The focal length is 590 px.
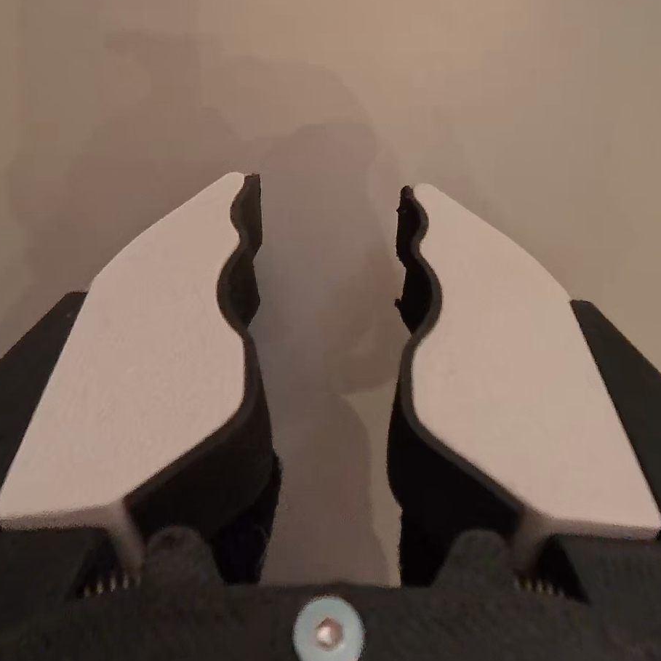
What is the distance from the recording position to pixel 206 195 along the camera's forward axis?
113mm

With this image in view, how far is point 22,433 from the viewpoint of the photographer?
0.073m

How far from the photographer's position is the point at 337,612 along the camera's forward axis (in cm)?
5.6

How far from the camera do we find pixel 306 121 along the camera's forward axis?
161mm

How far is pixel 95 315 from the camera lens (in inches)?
3.46

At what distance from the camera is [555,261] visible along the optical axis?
0.535 feet

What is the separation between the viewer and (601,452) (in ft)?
0.238

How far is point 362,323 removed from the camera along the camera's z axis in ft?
0.536
